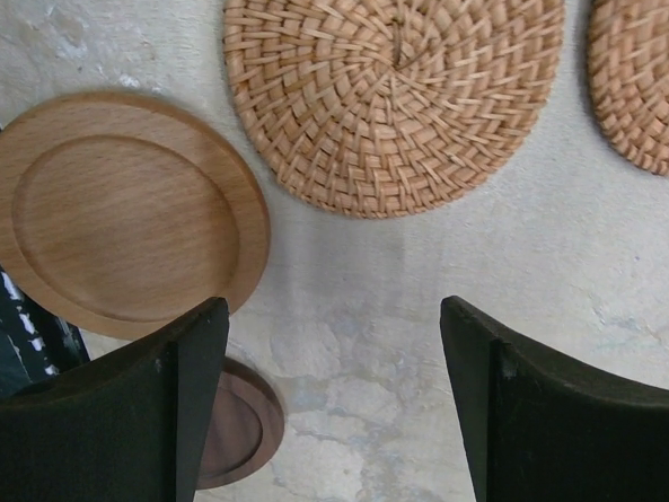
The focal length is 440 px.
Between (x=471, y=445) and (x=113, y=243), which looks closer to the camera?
(x=471, y=445)

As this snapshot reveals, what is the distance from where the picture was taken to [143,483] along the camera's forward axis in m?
0.085

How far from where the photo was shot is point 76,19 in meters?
0.118

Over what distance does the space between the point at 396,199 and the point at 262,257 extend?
5.0 cm

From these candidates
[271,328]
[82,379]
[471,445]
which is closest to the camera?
[82,379]

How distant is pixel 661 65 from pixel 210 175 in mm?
143

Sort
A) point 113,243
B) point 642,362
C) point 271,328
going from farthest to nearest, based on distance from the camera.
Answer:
point 642,362, point 271,328, point 113,243

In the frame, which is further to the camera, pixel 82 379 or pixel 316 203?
pixel 316 203

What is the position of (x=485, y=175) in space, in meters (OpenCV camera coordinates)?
(0.050, -0.025, 0.147)

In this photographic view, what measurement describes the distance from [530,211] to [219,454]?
176 mm

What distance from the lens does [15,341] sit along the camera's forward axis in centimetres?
16.5

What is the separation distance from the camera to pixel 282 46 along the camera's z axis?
121 millimetres

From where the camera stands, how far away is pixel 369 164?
0.141 m

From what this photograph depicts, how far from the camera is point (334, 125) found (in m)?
0.134

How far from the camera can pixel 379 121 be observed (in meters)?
0.136

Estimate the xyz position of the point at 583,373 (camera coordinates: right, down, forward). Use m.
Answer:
(0.046, 0.023, 0.081)

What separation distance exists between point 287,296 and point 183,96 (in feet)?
0.261

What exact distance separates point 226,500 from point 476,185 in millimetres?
212

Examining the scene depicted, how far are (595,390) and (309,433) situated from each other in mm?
171

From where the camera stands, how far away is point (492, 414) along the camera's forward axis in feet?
0.329

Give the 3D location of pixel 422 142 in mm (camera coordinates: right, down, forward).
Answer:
(28, -34, 140)

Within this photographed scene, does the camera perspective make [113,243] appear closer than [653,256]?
Yes

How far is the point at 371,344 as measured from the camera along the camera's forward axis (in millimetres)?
190
